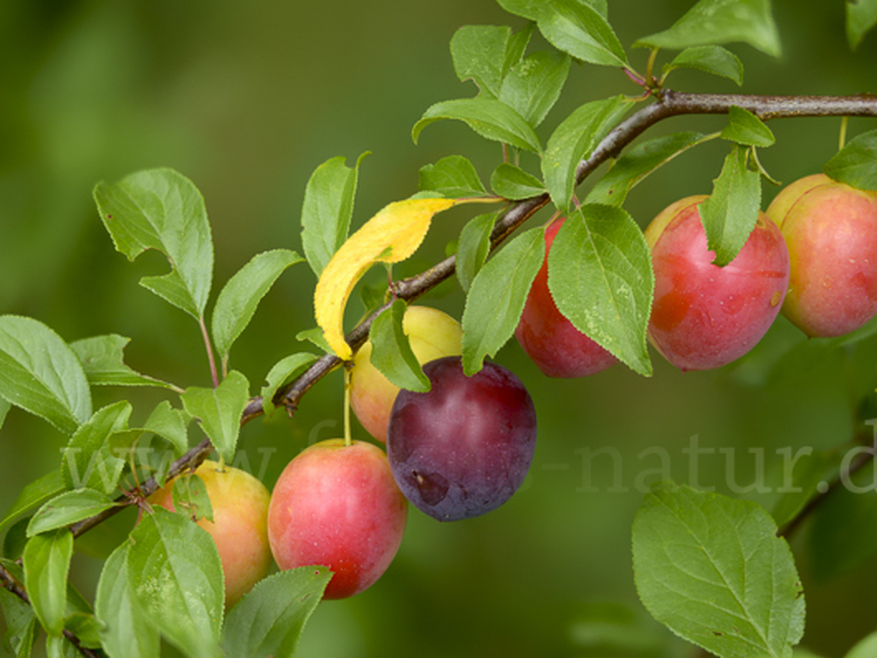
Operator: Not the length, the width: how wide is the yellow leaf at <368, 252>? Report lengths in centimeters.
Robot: 1.0 cm.
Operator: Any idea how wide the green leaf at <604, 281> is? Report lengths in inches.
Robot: 0.7 in.
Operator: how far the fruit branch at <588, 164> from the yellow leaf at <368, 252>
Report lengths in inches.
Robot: 1.7 in.
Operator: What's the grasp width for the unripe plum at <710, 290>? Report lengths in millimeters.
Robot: 24 mm.
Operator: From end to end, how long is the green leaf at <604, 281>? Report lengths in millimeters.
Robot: 29 mm.
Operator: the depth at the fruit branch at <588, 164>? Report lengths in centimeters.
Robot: 19.3 cm.
